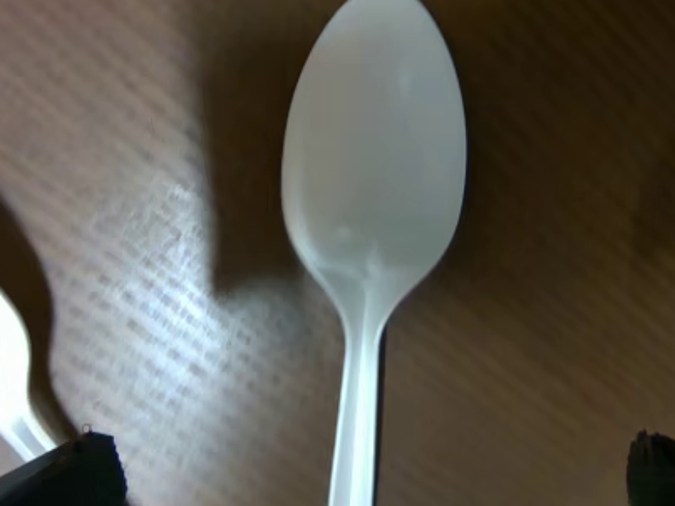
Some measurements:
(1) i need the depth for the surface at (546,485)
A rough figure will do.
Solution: 14 centimetres
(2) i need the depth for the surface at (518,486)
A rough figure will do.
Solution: 14 centimetres
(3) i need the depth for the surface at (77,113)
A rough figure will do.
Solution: 11 centimetres
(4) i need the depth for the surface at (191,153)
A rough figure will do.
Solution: 12 centimetres
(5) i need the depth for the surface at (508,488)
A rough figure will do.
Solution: 14 centimetres
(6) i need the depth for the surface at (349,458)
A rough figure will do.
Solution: 14 centimetres
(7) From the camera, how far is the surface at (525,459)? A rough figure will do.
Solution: 14 centimetres
